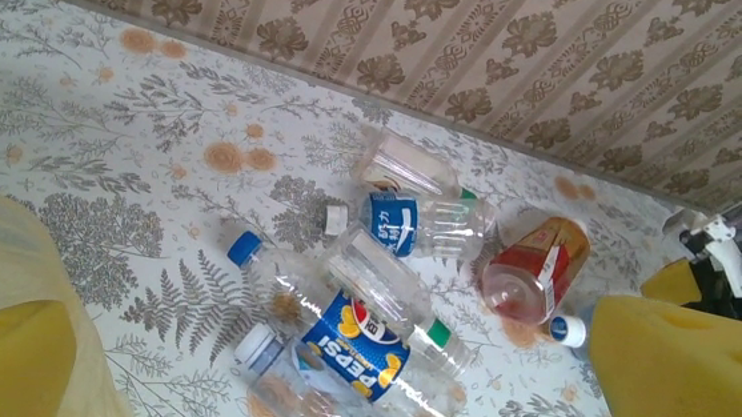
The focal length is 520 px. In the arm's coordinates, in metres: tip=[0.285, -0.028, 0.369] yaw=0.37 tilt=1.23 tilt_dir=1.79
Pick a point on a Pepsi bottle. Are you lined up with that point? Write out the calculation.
Pepsi bottle: at (356, 347)
Spot straight below the gripper: below the picture
Gap right in the picture ≈ 0.148 m
Gap up in the picture ≈ 0.117 m
Picture right, in the arm's axes = (cos(yaw), sin(yaw)) = (cos(0.37), sin(0.37)) = (0.932, 0.362)
Picture up, in the arm's axes = (-sin(yaw), cos(yaw)) = (-0.362, 0.932)
Move = gap right · picture right + gap up · picture up = 0.148 · (0.932, 0.362) + 0.117 · (-0.362, 0.932) = (0.096, 0.163) m
New position = tip + move = (0.285, -0.028) + (0.096, 0.163) = (0.381, 0.135) m
Distance to move = √(0.096² + 0.163²) = 0.189 m
Lined up (within 0.02 m)? 0.189 ≥ 0.02, so no
